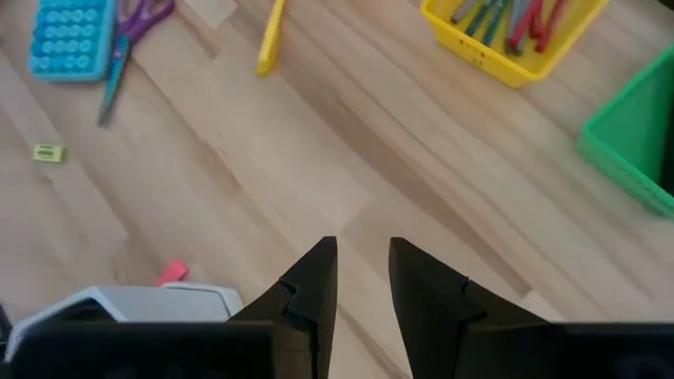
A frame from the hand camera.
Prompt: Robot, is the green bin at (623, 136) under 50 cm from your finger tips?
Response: yes

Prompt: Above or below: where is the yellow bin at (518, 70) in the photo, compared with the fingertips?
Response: above

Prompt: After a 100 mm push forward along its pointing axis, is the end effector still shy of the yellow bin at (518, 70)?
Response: yes

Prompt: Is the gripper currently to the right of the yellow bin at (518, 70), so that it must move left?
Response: no

